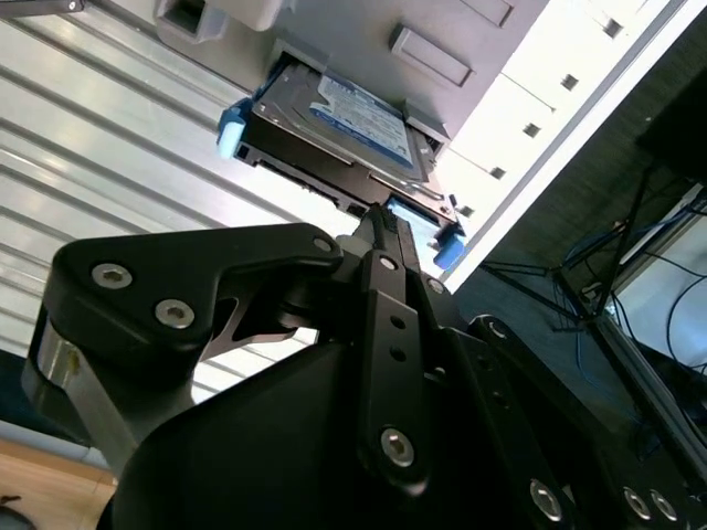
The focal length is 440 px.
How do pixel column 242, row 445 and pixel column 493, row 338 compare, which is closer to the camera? Pixel column 242, row 445
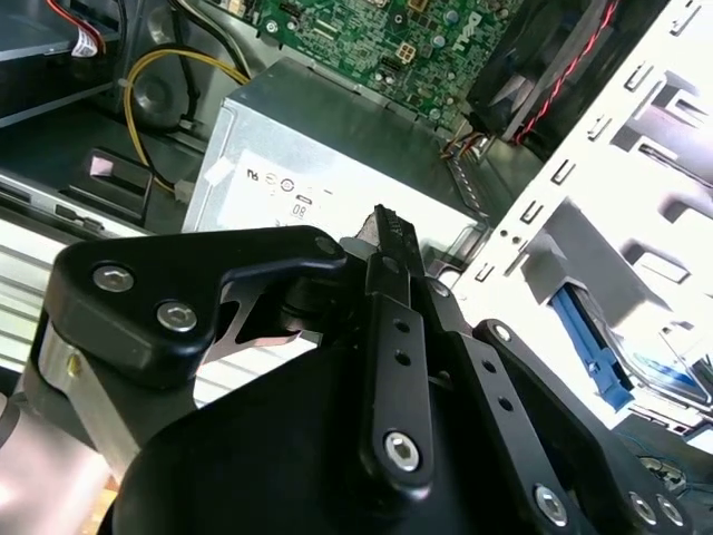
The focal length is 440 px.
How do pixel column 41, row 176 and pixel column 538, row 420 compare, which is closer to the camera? Pixel column 538, row 420
